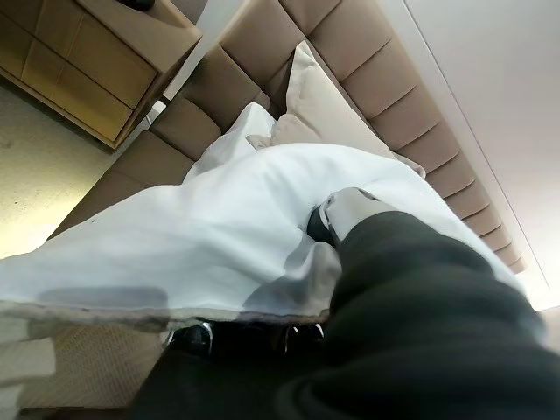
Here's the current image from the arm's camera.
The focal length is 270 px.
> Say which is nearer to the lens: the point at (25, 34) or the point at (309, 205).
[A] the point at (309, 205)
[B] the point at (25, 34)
A
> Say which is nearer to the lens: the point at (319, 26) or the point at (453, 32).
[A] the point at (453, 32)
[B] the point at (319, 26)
B
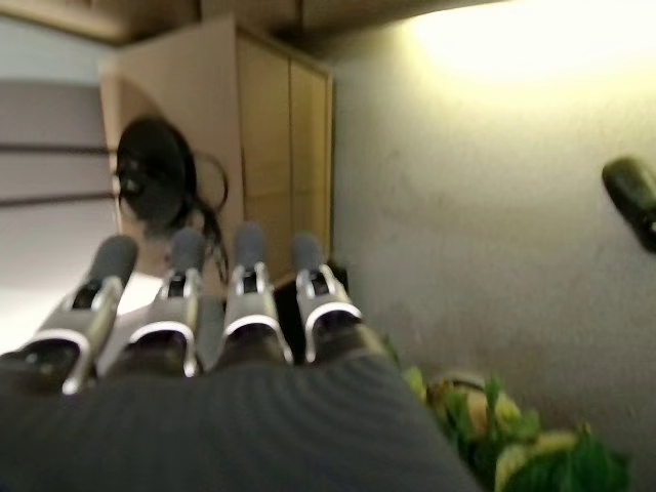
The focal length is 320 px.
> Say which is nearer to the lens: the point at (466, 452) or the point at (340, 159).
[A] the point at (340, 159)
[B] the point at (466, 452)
B
